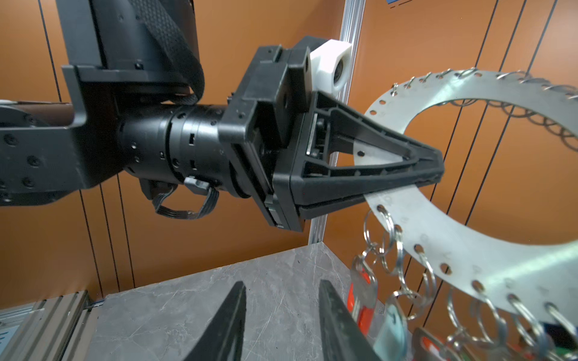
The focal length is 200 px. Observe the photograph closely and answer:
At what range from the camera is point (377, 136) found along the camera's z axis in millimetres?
120

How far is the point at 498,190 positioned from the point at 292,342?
0.510 meters

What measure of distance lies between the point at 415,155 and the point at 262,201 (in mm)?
88

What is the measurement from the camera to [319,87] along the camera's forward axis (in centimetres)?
16.8

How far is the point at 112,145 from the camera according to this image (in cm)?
13.3

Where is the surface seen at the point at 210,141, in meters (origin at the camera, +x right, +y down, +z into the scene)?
(-0.041, -0.017, 0.116)

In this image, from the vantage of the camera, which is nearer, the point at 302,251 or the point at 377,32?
the point at 377,32

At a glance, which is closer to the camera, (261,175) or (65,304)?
(261,175)

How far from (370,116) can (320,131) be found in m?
0.043

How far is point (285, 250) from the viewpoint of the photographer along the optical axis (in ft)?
2.638

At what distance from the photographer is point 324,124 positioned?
0.400ft

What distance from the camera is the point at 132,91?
12.7 centimetres

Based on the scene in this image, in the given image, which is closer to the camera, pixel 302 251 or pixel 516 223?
pixel 516 223

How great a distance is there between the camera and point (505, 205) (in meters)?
0.362

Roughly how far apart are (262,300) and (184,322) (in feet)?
0.634

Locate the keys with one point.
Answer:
(360, 300)

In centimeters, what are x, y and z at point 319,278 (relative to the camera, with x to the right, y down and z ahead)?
(12.1, 31.6, 65.7)

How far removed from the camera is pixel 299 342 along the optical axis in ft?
1.549
